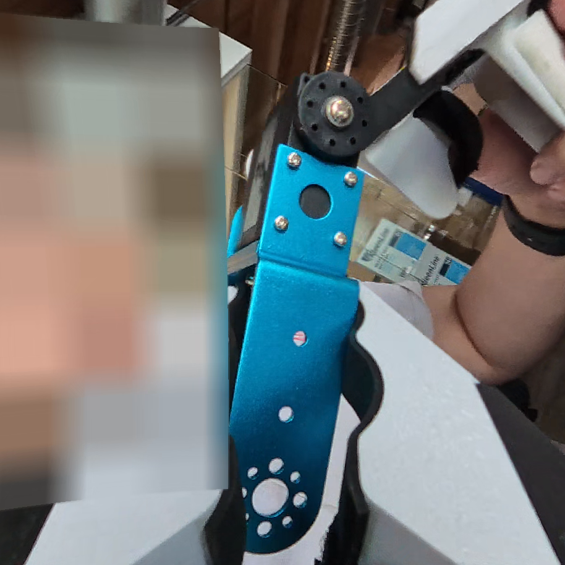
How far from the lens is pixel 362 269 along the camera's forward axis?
9.570 feet

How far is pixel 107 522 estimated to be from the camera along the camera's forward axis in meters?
0.067

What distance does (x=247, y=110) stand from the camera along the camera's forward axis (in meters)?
4.341

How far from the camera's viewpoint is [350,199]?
121 millimetres

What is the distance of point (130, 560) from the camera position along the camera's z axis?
6.2 centimetres

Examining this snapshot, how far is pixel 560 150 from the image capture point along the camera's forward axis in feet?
0.673
